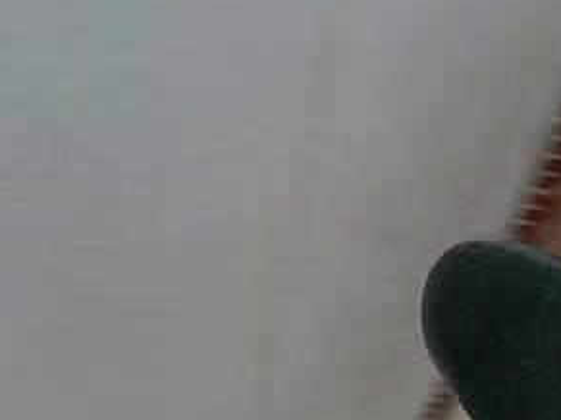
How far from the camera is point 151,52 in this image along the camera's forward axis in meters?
0.452

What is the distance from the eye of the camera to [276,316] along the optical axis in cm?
69.2

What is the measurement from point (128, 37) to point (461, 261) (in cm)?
36.4

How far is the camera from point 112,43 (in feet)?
1.413

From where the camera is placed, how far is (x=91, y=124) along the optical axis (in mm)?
451

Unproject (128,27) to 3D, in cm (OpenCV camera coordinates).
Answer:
(-8.6, -10.3, 43.2)

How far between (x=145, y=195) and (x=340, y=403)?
42.7 centimetres

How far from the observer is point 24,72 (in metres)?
0.403

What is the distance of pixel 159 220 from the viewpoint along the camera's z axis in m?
0.535

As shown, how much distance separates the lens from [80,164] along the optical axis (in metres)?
0.462

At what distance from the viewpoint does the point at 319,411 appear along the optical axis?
2.731 feet

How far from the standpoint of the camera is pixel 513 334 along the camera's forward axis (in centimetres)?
9.2

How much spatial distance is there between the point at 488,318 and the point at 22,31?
0.349 m

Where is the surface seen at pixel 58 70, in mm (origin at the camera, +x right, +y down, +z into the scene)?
(-122, -77, 417)

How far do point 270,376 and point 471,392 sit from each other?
2.153 feet

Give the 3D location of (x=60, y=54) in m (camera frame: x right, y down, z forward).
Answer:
(-0.119, -0.085, 0.412)

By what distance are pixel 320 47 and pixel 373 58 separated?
0.178 feet
